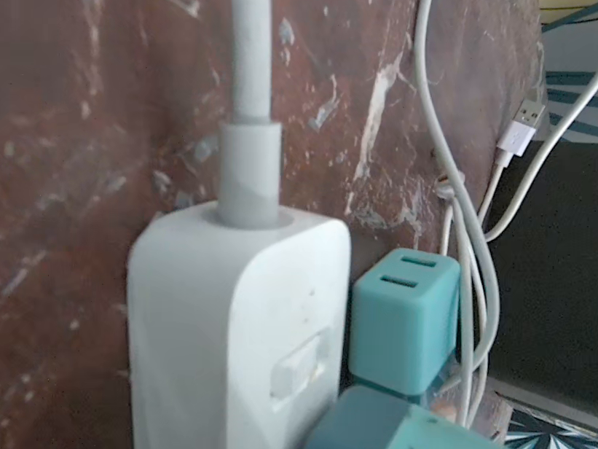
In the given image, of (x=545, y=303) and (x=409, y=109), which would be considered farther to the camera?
(x=545, y=303)

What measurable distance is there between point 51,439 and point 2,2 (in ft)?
0.21

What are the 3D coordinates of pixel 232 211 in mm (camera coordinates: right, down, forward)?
(-12, -2, 85)

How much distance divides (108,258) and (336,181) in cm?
8.2

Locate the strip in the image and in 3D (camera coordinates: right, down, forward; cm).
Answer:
(225, 338), at (-1.2, 1.7, 7.5)

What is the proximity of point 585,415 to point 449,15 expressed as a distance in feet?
0.68

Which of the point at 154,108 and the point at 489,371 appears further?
the point at 489,371

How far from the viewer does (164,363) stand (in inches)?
3.21

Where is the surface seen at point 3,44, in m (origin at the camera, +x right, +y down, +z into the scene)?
(-0.040, -0.023, 0.060)

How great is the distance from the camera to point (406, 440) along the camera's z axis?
94 mm

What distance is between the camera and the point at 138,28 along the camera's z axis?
79 millimetres

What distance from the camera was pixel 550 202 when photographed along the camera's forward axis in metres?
0.32

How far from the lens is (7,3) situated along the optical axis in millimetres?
60

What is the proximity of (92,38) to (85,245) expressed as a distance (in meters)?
0.03

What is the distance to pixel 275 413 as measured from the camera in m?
0.09

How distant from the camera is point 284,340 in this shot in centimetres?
8.7

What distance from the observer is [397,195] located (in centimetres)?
19.4

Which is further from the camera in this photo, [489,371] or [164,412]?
[489,371]
